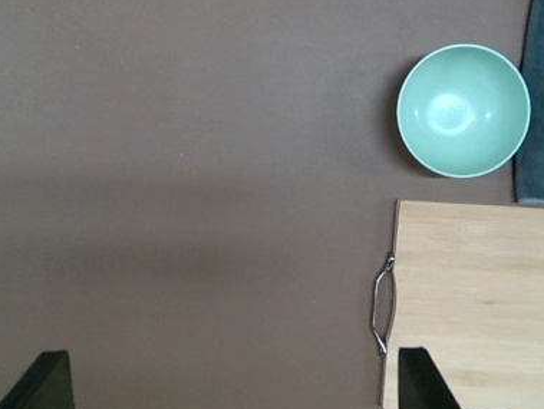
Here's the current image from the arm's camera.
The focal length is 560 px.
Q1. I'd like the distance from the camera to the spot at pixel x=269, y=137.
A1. 60.5 cm

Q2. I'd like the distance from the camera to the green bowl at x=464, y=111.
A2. 58.6 cm

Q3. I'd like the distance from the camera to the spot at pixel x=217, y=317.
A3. 63.6 cm

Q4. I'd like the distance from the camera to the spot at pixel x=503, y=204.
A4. 61.1 cm

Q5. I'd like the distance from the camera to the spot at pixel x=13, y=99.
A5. 60.4 cm

